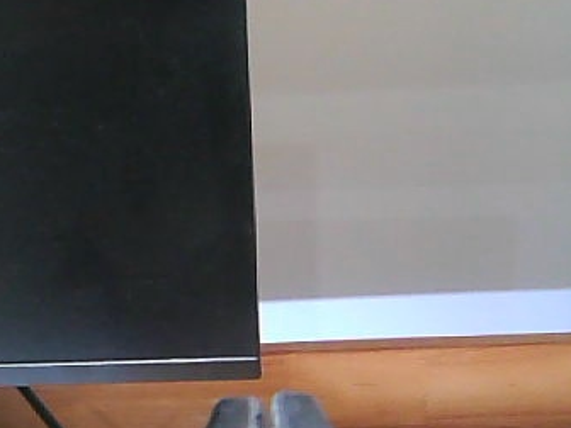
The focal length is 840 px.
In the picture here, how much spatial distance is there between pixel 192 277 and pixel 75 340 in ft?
0.23

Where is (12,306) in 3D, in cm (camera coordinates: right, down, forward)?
(-14.2, 4.8, 43.3)

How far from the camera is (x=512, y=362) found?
0.64 meters

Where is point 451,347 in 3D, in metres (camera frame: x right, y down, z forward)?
(0.126, 0.101, 0.634)

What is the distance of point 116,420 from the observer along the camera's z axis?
2.118 ft

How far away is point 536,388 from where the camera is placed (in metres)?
0.65

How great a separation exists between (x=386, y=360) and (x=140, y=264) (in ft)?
0.89

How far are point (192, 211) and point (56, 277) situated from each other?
0.08 metres

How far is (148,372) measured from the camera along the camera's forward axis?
0.44m

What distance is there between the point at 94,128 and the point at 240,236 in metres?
0.09

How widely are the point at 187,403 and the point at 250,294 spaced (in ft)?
0.78

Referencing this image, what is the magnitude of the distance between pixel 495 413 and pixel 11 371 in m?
0.38

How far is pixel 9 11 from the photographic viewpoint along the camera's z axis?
400mm

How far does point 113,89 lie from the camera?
41.0 cm

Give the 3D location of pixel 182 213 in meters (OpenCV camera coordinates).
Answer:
(-0.052, 0.000, 0.425)

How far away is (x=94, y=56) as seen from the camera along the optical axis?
1.332 feet

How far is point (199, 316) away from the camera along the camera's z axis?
438 millimetres

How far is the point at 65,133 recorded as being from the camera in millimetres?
413
